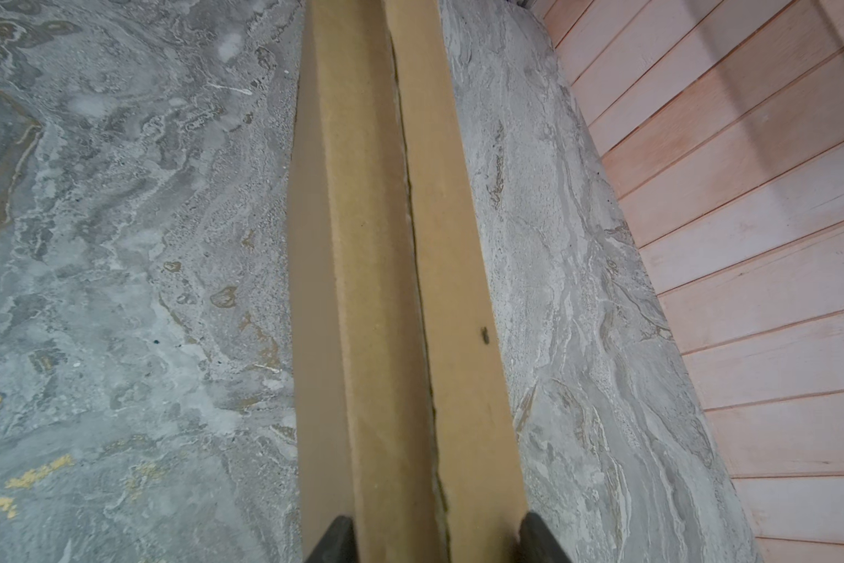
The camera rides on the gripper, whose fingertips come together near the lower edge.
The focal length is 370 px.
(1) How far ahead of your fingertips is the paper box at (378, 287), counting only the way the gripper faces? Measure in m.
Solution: Approximately 0.029 meters.
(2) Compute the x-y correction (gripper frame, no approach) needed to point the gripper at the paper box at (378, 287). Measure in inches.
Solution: Left: 0.5 inches and up: 2.0 inches.
